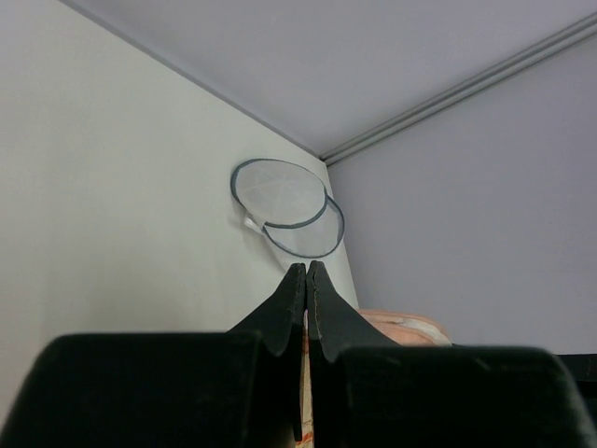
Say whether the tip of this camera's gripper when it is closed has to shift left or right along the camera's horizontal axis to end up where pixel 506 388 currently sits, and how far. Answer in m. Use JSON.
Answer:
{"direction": "right", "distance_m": 0.016}

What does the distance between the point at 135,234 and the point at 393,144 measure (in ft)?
2.153

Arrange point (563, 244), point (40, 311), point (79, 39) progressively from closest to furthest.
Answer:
1. point (40, 311)
2. point (79, 39)
3. point (563, 244)

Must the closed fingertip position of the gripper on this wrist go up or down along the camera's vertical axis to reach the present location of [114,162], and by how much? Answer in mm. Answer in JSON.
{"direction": "up", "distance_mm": 92}

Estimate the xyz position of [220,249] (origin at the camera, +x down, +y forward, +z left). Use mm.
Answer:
(36, 524, 119)

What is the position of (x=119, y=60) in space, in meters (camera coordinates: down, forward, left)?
(-0.223, 0.490, 0.249)

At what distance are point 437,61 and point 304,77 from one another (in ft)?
0.889

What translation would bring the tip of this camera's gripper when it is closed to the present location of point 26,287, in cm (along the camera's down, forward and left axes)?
(3.5, 16.3, 24.1)

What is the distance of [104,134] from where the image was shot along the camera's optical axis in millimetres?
431

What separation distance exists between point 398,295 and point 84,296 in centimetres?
63.1

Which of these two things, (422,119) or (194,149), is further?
(422,119)

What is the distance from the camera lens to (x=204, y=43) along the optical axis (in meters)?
0.574

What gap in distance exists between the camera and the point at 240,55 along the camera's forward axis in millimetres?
609

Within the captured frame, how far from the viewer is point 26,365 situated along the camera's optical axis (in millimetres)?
293

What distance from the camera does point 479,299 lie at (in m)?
0.717

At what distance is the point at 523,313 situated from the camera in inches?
26.43

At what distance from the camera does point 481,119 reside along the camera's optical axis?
779 mm

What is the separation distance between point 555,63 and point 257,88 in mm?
594

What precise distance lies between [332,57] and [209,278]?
44.6cm

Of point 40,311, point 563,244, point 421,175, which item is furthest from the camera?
point 421,175

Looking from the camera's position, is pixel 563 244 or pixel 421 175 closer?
pixel 563 244

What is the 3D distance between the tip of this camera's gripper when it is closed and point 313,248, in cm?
43.9

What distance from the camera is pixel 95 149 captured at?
0.414m

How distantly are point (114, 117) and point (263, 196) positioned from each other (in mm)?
234

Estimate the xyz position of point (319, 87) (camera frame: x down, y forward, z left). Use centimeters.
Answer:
(-27.3, 72.2, -3.2)

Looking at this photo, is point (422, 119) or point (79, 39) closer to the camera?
point (79, 39)

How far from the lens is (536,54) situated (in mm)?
729
